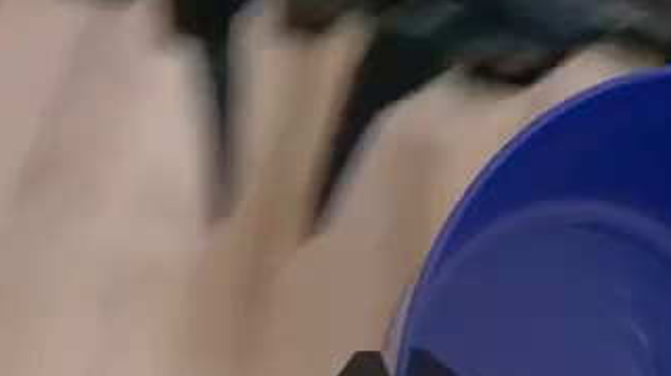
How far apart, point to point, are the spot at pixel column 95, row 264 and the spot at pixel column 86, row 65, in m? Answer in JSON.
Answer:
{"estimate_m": 0.12}
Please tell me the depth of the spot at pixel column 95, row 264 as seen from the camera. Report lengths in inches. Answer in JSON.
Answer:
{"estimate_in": 13}
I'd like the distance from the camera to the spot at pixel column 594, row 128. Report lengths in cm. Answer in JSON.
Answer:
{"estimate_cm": 13}
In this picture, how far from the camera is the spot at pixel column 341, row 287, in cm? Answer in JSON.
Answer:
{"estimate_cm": 35}
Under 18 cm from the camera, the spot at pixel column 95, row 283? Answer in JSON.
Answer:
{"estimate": false}
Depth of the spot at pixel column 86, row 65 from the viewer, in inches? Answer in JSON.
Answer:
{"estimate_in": 15}
